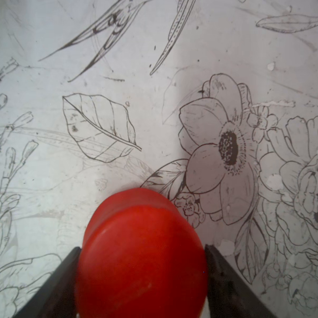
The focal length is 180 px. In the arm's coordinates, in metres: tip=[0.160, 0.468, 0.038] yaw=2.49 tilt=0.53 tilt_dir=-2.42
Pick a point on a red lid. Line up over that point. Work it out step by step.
Red lid: at (140, 255)
Where the gripper would land: (144, 258)
Offset right in the image ≈ -0.004 m
Offset up in the image ≈ 0.008 m
Image right, in the arm's axes = (cos(yaw), sin(yaw)) = (cos(2.49), sin(2.49)) = (-0.795, 0.606)
Image up, in the arm's axes = (-sin(yaw), cos(yaw)) = (-0.606, -0.795)
Move = offset right * image right + offset up * image up = -0.004 * (-0.795, 0.606) + 0.008 * (-0.606, -0.795) = (-0.002, -0.009) m
Target = tip + move = (0.160, 0.468) + (-0.002, -0.009) = (0.158, 0.459) m
Distance to move = sqrt((-0.002)^2 + (-0.009)^2) = 0.009 m
Already lined up (within 0.02 m)? 0.009 < 0.02, so yes
